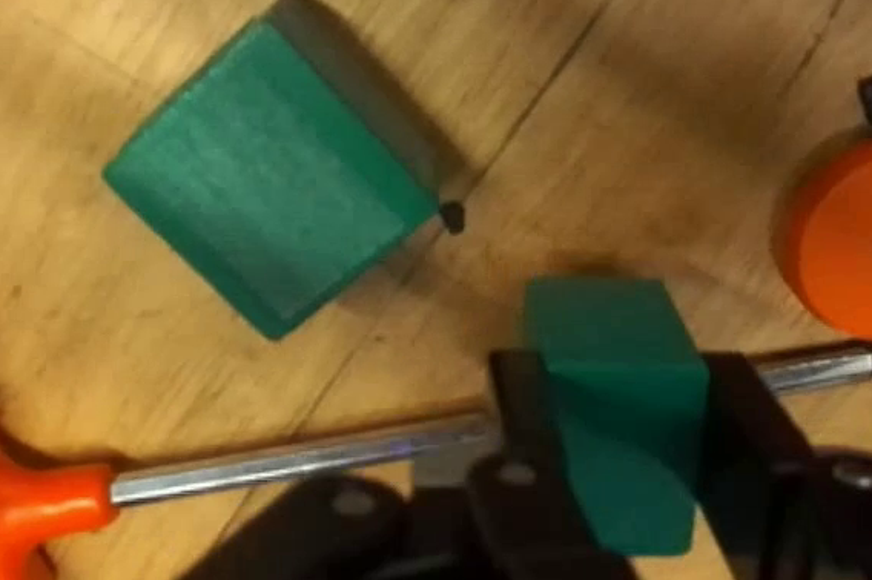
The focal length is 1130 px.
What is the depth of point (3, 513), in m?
0.214
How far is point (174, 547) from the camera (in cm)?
23.5
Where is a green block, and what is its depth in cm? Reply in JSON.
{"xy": [624, 419], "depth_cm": 16.5}
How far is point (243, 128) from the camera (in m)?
0.168
